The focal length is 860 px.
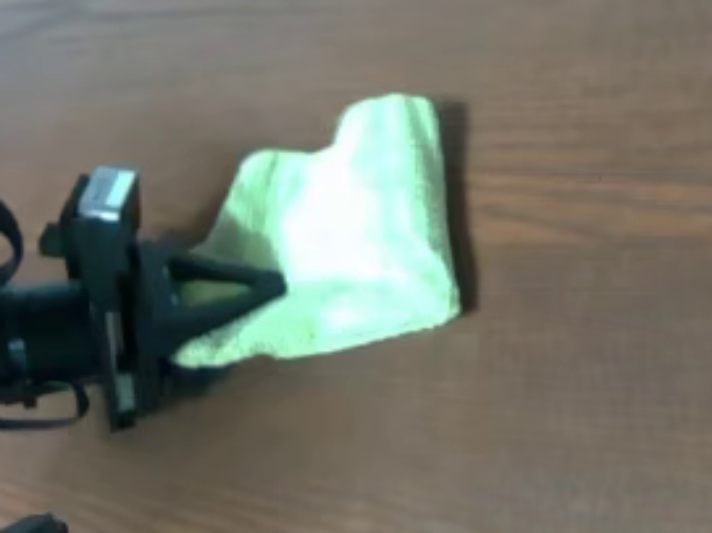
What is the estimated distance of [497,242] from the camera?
1.432 feet

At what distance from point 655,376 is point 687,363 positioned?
0.015 m

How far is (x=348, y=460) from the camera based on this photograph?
0.420 meters

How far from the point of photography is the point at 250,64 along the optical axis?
62.5 centimetres

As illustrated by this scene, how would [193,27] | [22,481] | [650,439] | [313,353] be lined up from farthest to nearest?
[193,27] → [22,481] → [313,353] → [650,439]

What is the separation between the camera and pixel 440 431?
15.80 inches

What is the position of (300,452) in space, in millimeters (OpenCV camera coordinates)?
(-26, 94, 438)

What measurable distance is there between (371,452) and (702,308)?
0.560ft

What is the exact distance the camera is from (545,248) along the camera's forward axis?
1.377 ft

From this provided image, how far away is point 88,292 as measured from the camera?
0.421 m

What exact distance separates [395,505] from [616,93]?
0.241 meters

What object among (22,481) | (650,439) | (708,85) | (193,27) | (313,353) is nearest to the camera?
(650,439)

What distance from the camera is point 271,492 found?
0.436 meters

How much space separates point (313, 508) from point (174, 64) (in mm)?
392

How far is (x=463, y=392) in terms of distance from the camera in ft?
1.327

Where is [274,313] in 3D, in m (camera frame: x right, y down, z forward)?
(-0.041, 0.025, 0.466)

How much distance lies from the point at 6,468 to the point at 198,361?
0.555ft

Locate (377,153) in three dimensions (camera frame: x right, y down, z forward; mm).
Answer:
(13, -62, 471)

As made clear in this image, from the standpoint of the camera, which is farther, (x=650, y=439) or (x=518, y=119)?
(x=518, y=119)

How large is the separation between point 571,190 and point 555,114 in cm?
5.3

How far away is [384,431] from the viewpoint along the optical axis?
16.44 inches

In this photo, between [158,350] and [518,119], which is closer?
[158,350]

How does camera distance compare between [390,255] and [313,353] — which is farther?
[313,353]
